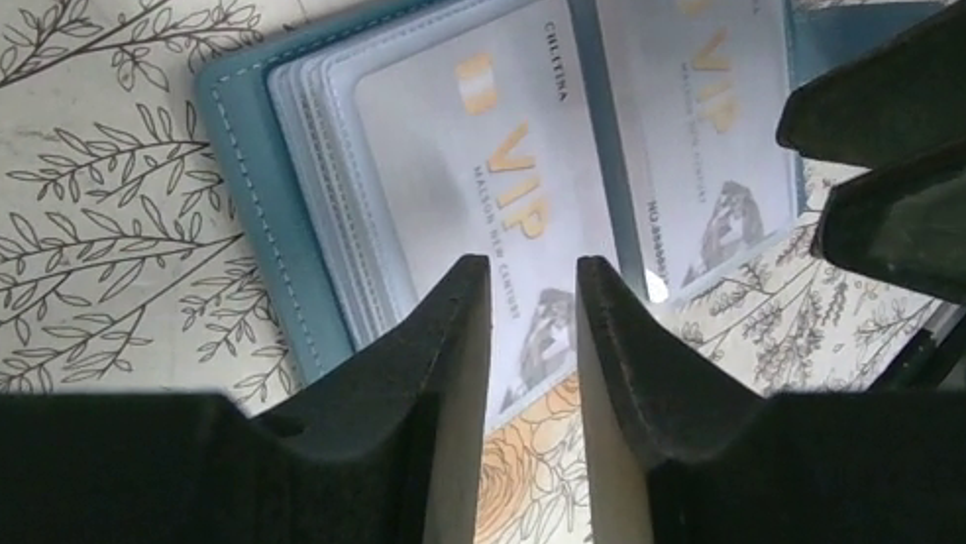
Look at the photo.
In the left-right direction, how far is the pale VIP card near (472, 108) from the fingers?

Left: 1.3 centimeters.

Measured only along the gripper's pointing direction, how far away from the fingertips is the pale VIP card near (472, 108)?

3.5 centimeters.

